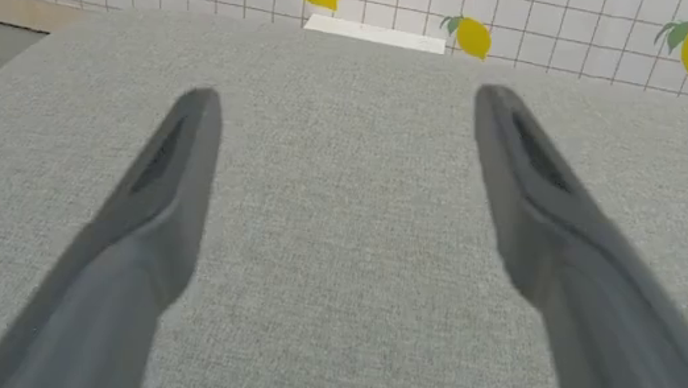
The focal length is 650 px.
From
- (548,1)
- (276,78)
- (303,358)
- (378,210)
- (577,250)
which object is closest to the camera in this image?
(577,250)

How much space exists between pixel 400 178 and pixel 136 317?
280 mm

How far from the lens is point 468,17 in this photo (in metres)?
0.983

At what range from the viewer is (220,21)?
0.498 metres

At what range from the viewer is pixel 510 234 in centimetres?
9.0

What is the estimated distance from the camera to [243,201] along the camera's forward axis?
32.7 centimetres

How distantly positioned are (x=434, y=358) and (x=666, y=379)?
211 millimetres

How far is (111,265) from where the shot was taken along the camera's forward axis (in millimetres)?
78

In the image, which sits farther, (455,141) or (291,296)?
(455,141)

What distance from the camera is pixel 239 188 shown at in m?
0.335

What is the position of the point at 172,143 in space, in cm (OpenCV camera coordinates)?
(-2.6, -0.8, 9.5)

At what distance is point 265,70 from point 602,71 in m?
0.726

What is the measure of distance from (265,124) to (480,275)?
0.154 meters

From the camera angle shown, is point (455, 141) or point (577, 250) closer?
point (577, 250)

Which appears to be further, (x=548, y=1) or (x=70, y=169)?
(x=548, y=1)

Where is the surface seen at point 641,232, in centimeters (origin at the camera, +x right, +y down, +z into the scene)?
(15.0, 1.8, 33.8)

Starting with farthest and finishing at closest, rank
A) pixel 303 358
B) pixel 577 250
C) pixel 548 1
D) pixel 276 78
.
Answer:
pixel 548 1 → pixel 276 78 → pixel 303 358 → pixel 577 250

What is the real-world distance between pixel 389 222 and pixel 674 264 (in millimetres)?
137

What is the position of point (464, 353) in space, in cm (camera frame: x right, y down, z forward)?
(4.8, 6.2, 27.5)

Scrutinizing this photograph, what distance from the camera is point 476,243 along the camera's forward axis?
0.321 metres

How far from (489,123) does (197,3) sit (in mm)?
1029

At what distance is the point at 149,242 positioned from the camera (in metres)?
0.082

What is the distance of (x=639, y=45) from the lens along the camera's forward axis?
96.3 centimetres
